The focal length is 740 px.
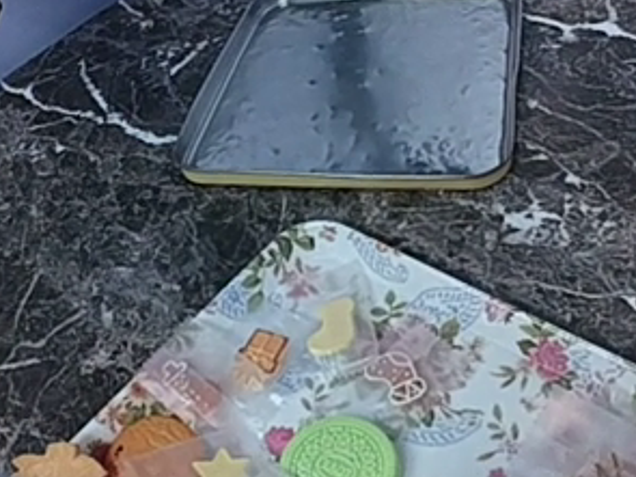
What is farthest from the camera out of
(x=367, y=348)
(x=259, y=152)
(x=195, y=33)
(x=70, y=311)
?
(x=195, y=33)

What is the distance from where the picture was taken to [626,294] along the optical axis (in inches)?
11.63

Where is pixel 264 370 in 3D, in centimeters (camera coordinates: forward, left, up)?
(30.4, 2.2, -5.5)

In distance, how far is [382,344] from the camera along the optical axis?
30.0cm

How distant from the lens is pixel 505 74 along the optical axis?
0.399 meters

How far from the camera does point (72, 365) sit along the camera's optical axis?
1.100ft

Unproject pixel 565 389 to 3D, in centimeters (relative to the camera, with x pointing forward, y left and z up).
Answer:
(26.6, -9.3, -5.9)

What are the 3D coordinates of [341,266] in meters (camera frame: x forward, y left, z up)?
(0.336, -0.011, -0.013)

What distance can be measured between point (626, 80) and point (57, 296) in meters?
0.328

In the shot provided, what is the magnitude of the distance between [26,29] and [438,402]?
1.551ft

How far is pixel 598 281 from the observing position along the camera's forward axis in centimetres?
30.3

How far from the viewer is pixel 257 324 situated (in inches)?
12.65

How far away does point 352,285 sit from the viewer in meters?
0.328

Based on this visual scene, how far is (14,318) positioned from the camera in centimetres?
36.1

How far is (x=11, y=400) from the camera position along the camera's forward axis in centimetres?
32.8

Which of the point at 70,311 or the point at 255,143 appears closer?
the point at 70,311

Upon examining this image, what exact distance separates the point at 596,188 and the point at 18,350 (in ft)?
0.961

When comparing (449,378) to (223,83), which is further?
(223,83)

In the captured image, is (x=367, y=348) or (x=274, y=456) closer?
(x=274, y=456)

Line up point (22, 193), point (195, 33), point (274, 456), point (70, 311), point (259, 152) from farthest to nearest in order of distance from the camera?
point (195, 33)
point (22, 193)
point (259, 152)
point (70, 311)
point (274, 456)

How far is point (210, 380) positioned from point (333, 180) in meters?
0.122

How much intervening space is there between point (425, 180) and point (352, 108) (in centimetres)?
7.6

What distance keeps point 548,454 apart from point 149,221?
23.7cm
